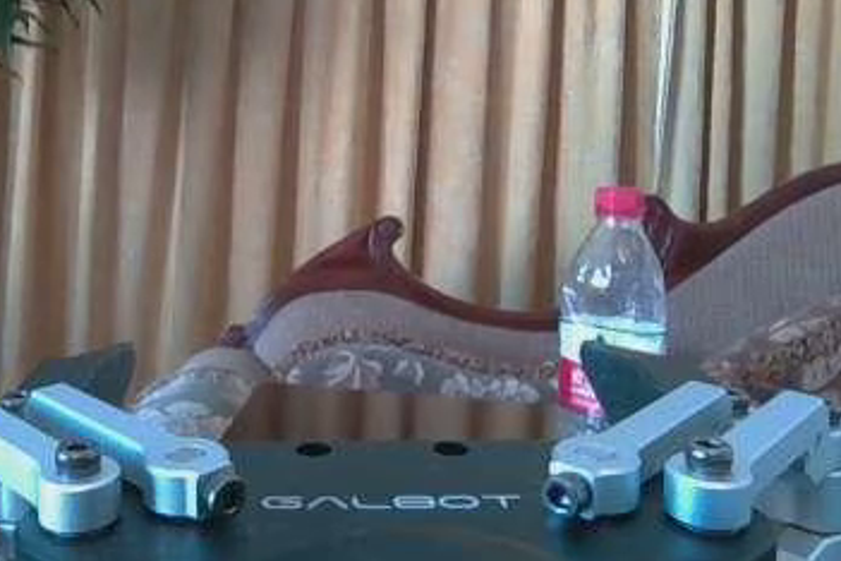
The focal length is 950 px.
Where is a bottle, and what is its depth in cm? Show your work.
Position in the image: (614, 286)
Endpoints: (561, 306), (664, 306)
Span in the image = 664 - 561 = 103 px
Real span: about 6.3 cm
Distance from the camera = focal length * real span / span in the image = 950 * 6.3 / 103 = 58.1 cm
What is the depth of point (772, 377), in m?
1.683
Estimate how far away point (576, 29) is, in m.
2.519
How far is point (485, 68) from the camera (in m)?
2.532
